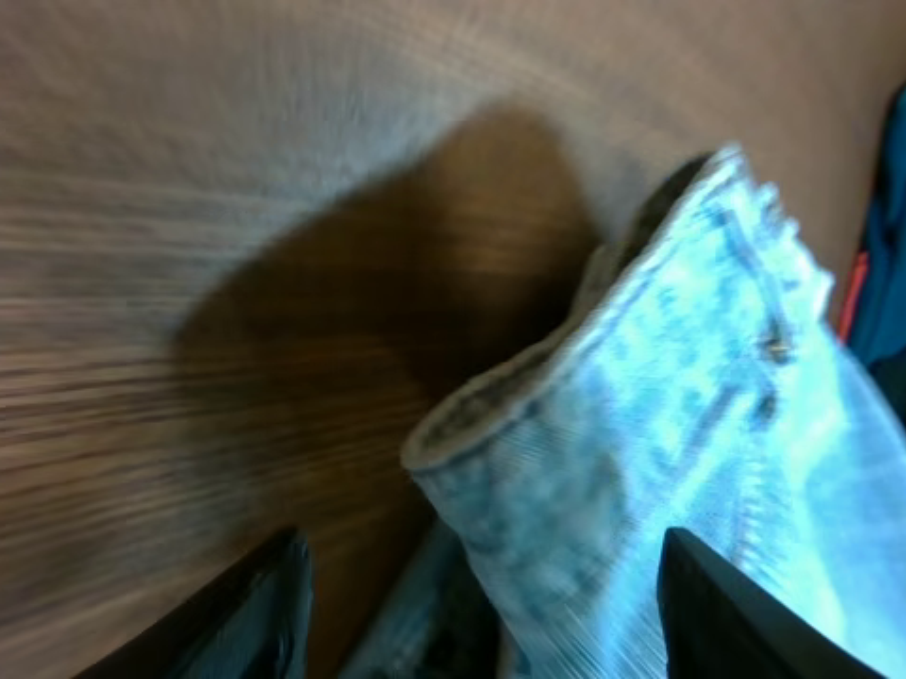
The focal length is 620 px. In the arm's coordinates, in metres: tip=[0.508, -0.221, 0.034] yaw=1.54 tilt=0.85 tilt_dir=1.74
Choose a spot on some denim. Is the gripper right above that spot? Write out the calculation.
Denim: at (557, 481)
Going straight down, the gripper lands at: (306, 456)
Offset right in the picture ≈ 0.021 m
Offset up in the picture ≈ 0.004 m
Picture right, in the arm's axes = (cos(yaw), sin(yaw)) = (cos(1.54), sin(1.54)) = (0.031, 1.000)
Picture up, in the arm's axes = (-sin(yaw), cos(yaw)) = (-1.000, 0.031)
Move = offset right · picture right + offset up · picture up = 0.021 · (0.031, 1.000) + 0.004 · (-1.000, 0.031) = (-0.003, 0.021) m
Goal = tip + move = (0.508, -0.221) + (-0.003, 0.021) = (0.505, -0.200) m
Distance to move = √((-0.003)² + 0.021²) = 0.021 m
Lined up (within 0.02 m)? 0.021 ≥ 0.02, so no
